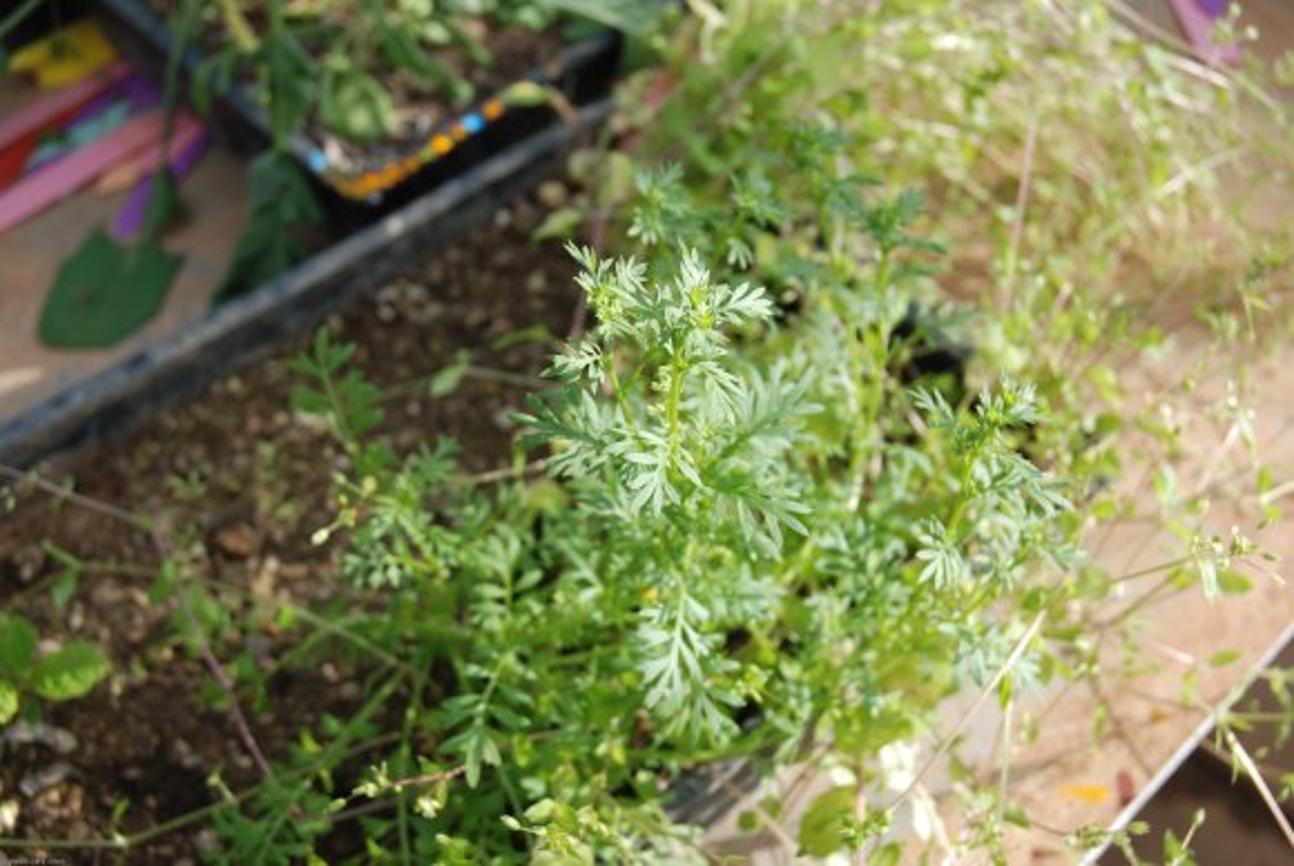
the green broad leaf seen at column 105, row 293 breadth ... 4.5 cm
